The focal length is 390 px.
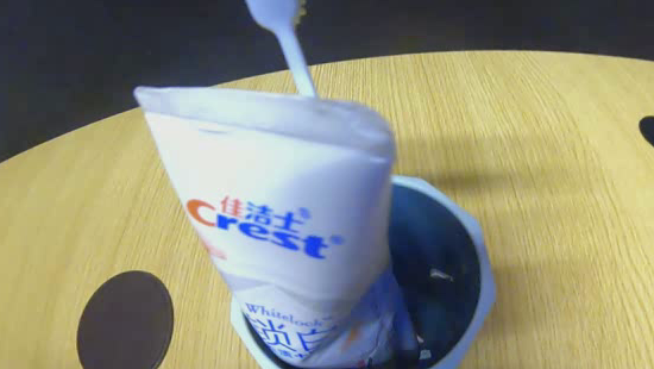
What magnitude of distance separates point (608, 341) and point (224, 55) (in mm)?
387

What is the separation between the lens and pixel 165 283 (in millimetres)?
231

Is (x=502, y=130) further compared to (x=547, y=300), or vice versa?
(x=502, y=130)

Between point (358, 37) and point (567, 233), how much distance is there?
0.815 ft

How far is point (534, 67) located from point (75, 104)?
49.5cm

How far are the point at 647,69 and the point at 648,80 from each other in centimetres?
2.6

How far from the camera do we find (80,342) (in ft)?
0.702

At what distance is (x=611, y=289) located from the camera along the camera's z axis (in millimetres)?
158

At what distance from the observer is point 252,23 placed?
303 millimetres

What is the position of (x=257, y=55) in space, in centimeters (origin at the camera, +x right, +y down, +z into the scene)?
(-6.7, -14.0, 33.9)

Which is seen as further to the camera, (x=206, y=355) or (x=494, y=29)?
(x=494, y=29)

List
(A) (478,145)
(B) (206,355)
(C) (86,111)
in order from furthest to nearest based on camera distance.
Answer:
1. (C) (86,111)
2. (A) (478,145)
3. (B) (206,355)

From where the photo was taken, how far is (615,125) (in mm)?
236

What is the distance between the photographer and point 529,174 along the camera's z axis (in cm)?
22.3

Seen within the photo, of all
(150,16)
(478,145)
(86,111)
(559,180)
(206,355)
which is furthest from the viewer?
(86,111)

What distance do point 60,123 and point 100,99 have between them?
0.095 meters

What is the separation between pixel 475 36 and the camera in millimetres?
302

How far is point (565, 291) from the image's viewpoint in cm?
16.6

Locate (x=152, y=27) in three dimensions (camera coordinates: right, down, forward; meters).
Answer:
(-0.162, -0.169, 0.299)

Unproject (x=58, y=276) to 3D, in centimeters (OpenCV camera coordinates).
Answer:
(-23.8, 7.6, 26.4)

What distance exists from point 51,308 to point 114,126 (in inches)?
9.50

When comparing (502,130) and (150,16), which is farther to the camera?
(150,16)

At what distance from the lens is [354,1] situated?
28.2 centimetres
